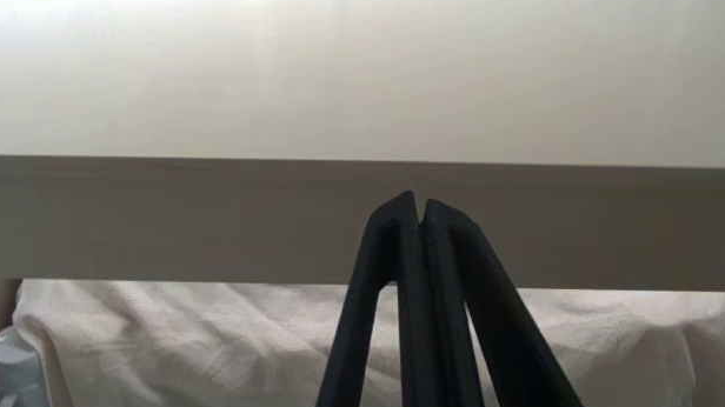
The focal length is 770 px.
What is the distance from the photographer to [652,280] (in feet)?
1.55

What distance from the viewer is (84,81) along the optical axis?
48.9 cm

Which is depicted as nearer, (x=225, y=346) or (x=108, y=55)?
(x=108, y=55)

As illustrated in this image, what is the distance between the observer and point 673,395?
2.321 ft

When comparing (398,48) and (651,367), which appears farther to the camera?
(651,367)

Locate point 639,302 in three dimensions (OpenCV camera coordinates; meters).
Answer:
(0.258, 0.093, 0.715)

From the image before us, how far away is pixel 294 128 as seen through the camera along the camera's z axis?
448 mm

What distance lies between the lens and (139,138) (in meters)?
0.44

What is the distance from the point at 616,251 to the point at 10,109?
372 mm

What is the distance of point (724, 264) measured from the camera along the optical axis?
0.46 metres

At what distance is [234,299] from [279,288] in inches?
1.80

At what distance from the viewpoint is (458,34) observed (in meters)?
0.54

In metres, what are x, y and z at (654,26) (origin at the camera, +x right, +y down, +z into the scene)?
(0.204, -0.123, 0.550)

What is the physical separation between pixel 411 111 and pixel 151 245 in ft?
0.58

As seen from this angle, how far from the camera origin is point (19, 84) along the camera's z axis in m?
0.49

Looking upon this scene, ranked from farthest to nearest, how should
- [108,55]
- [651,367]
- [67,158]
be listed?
[651,367] → [108,55] → [67,158]

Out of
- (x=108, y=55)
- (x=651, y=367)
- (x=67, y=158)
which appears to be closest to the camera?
(x=67, y=158)

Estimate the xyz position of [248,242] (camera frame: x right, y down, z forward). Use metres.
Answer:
(-0.069, 0.024, 0.461)

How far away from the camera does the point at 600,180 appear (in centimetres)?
42.5

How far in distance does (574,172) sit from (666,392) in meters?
0.38

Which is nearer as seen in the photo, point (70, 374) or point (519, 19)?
point (519, 19)

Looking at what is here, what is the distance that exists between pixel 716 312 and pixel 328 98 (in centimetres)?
45.8

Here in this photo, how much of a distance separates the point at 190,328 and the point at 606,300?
40.3cm
